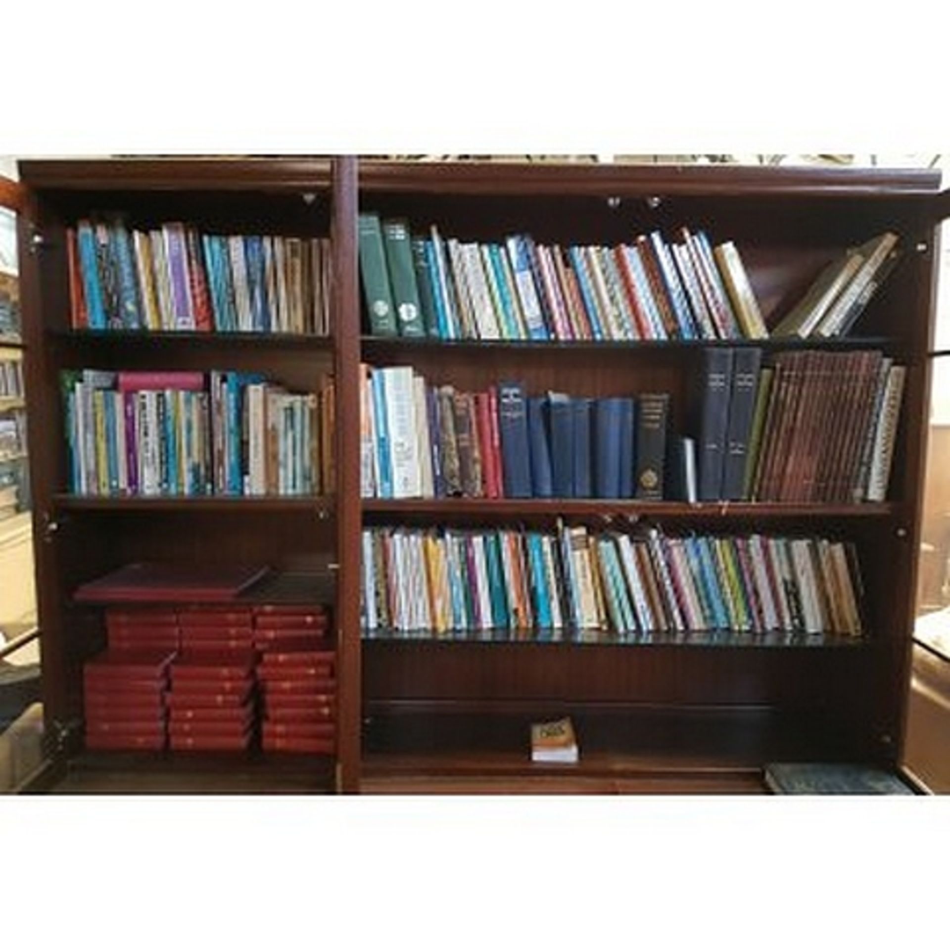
### Quick one: depth of the brown hardcover book seen at x=859, y=424 (cm)?
Around 179 cm.

### How far apart, point to point, are the blue hardcover book seen at x=382, y=434 and the dark red book lying flat seen at x=170, y=583 (cm)?
Roughly 55 cm in a straight line.

### At what distance from the camera does the blue hardcover book seen at x=382, y=434 appear (cm)?
It's about 180 cm away.

### Looking at this photo, what's the depth of the green hardcover book seen at x=375, y=276 (cm)?
Looks like 177 cm.

### What's the z-distance of the dark red book lying flat seen at x=170, y=583 from the camera (cm)?
Close to 189 cm.

### what is distance of the black hardcover book seen at x=740, y=420 to the camera
I need it in cm.
179 cm from the camera.

